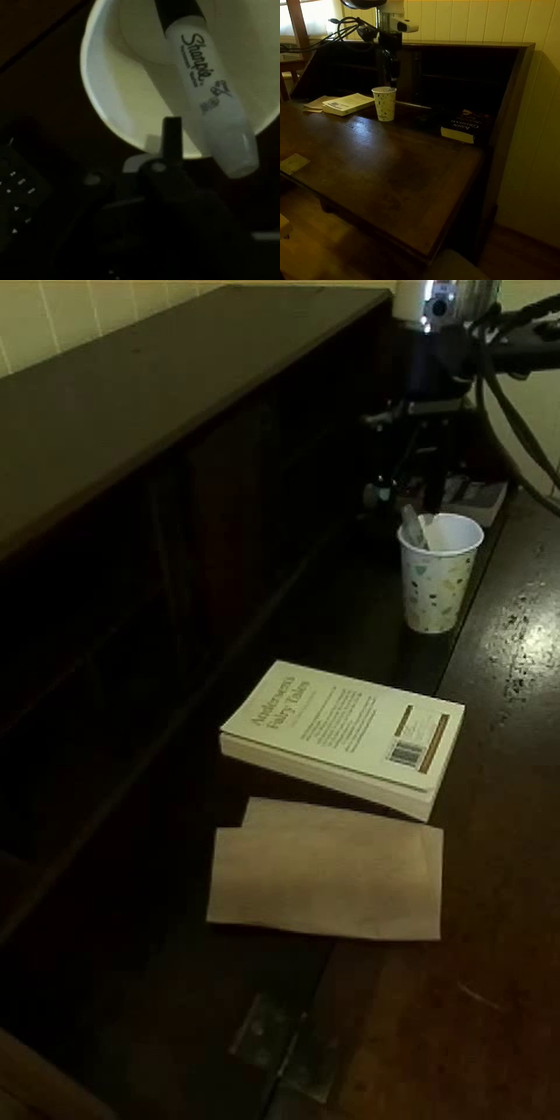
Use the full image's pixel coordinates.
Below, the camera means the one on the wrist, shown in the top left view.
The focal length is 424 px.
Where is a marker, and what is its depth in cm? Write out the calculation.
Pixel: (205, 70)
Opposite edges: (181, 80), (222, 63)
Apparent size = sqrt((222 - 181)^2 + (80 - 63)^2) = 44 px
Physical size ≈ 2.1 cm
Distance = focal length * physical size / apparent size = 424 * 2.1 / 44 = 20.2 cm
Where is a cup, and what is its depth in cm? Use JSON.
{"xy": [271, 21], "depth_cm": 19.9}
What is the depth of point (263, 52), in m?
0.211
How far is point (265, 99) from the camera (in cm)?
19.7
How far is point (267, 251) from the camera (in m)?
0.080
